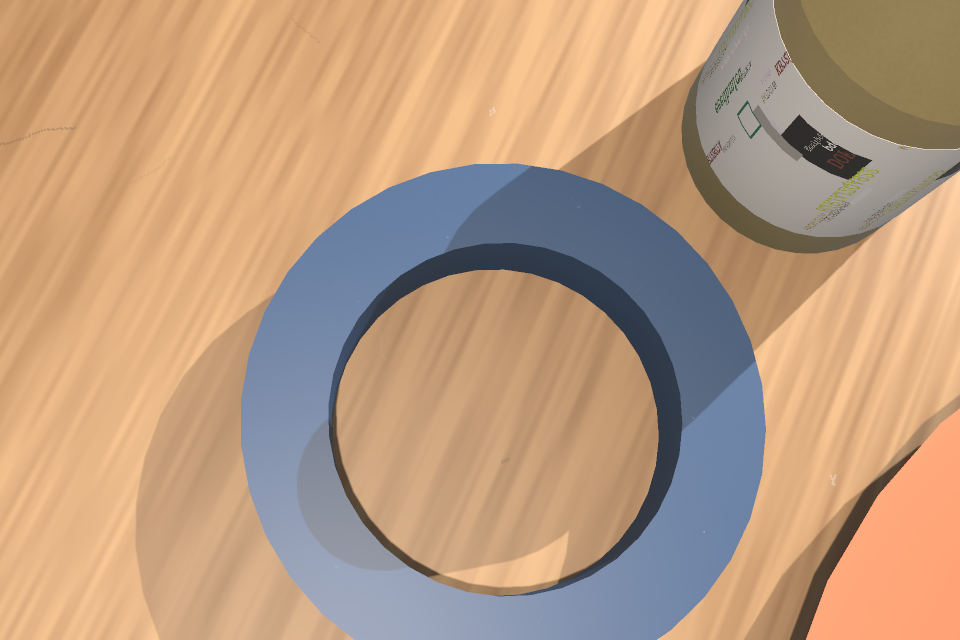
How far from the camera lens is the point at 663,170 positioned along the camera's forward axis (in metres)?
0.312

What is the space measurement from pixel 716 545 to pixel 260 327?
0.352 ft

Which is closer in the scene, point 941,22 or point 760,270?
point 941,22

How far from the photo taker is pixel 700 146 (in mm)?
299

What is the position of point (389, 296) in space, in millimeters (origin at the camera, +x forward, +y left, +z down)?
(288, 20, -5)

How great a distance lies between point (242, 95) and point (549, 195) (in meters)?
0.081

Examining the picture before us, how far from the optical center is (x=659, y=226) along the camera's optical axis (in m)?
0.284

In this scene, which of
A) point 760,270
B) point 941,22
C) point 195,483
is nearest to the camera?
point 941,22

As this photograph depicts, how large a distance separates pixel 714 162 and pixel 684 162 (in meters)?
0.019

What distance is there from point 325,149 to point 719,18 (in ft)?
0.343

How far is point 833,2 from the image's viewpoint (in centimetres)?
22.3

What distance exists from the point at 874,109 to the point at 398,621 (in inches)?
5.38

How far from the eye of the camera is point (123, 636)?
0.280 meters

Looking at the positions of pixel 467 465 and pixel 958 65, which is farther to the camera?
pixel 467 465

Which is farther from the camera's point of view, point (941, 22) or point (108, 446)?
point (108, 446)

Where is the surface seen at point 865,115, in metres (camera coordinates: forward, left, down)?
(0.232, -0.070, -0.037)

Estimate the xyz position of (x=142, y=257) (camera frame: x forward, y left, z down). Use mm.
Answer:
(298, 79, -15)

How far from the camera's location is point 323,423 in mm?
269

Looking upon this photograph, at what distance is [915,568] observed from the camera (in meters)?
0.281

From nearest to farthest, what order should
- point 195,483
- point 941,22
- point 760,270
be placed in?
point 941,22 < point 195,483 < point 760,270

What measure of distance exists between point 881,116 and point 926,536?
4.05 inches

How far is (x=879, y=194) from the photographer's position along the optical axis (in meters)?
0.264

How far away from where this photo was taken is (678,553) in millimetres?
269
